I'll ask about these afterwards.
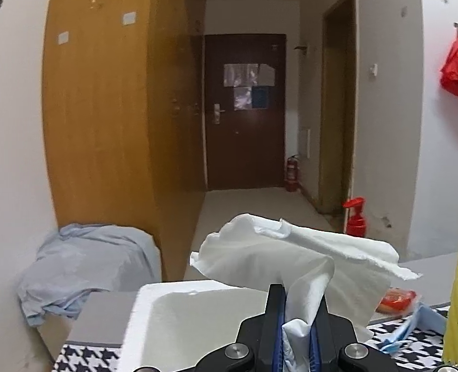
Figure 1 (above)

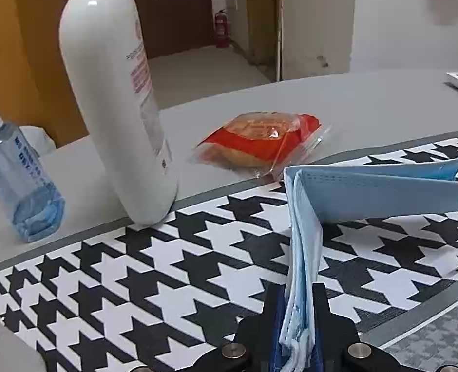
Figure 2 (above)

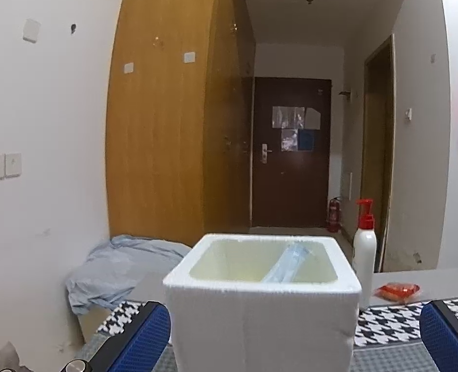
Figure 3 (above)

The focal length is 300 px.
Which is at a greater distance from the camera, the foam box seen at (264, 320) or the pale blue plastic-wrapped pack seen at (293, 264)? the pale blue plastic-wrapped pack
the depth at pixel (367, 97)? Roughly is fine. 2.7 metres
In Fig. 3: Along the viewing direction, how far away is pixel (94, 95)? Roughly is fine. 1.5 metres
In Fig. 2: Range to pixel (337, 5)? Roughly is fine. 1.1 metres
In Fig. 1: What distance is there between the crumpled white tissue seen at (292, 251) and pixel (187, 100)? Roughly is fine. 2.6 metres
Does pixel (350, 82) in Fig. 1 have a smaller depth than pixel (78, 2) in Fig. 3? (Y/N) N
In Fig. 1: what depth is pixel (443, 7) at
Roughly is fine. 1.0 metres
